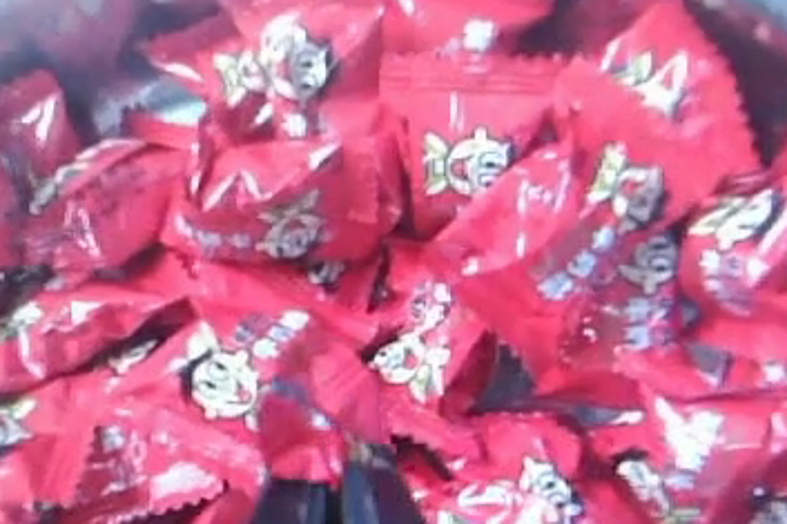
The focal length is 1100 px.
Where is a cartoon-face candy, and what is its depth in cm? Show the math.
Pixel: (469, 166)
Edges: (422, 166), (509, 158)
Size in the image = √((509 - 422)² + (166 - 158)²) = 87 px
True size ≈ 1.4 cm
Distance = focal length × true size / size in the image = 1100 × 1.4 / 87 = 17.7 cm
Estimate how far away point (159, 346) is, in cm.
19.0
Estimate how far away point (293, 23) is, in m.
0.182
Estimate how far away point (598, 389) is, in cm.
18.6
